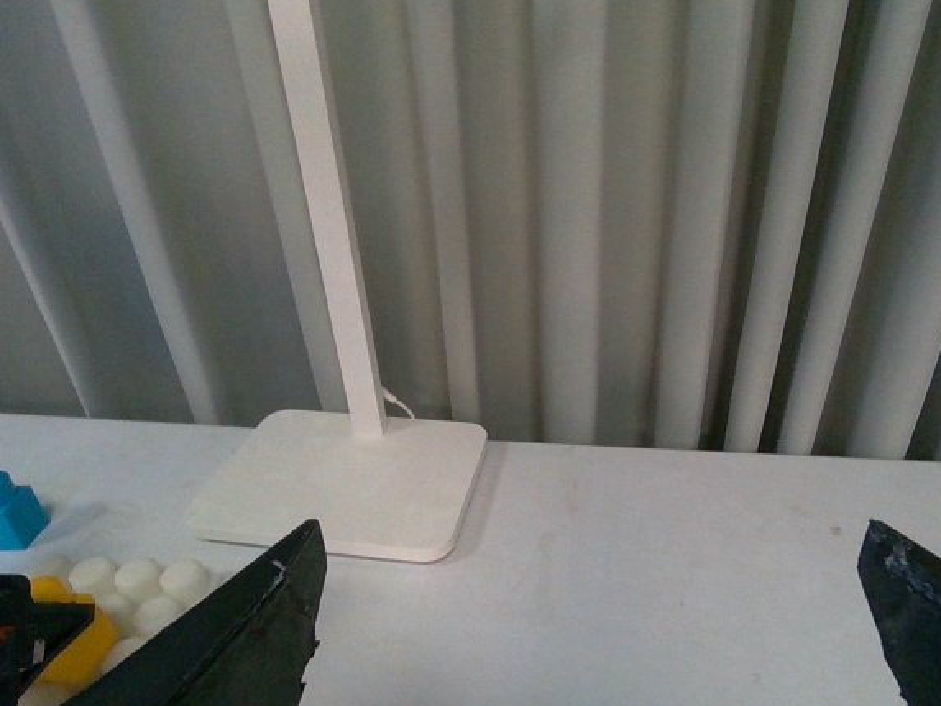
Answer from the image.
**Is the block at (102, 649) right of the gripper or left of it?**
Left

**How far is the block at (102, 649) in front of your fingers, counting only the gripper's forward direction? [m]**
0.160 m

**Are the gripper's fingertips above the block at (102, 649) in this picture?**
Yes

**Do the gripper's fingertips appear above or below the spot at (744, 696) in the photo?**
Above

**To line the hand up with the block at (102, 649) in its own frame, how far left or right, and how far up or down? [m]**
Left: 0.241 m and down: 0.232 m

